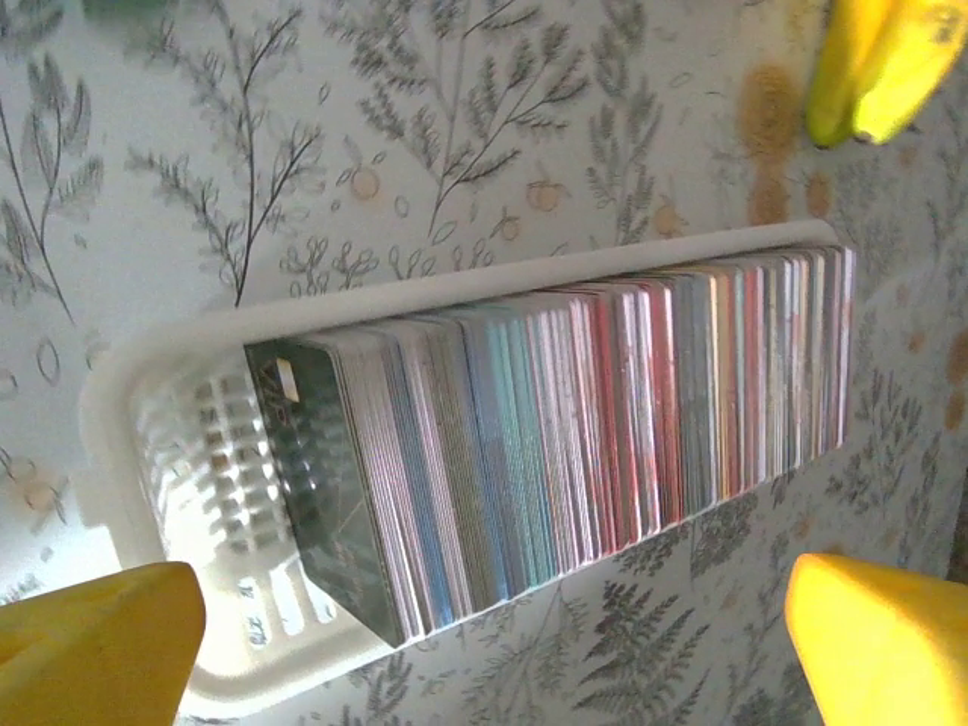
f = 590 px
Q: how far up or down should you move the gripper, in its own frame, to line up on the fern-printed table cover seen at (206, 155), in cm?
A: 5.5 cm up
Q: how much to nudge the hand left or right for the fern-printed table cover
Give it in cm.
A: 7.8 cm left
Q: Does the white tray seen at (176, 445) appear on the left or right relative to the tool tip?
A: left
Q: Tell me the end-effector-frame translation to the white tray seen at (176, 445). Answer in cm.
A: 9.1 cm left / 2.2 cm down / 7.5 cm forward
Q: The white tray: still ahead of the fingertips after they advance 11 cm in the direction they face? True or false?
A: false
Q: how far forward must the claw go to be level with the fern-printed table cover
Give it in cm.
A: 10.2 cm
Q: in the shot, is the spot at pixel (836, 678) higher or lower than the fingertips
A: lower
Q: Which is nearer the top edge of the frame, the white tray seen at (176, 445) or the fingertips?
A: the white tray seen at (176, 445)
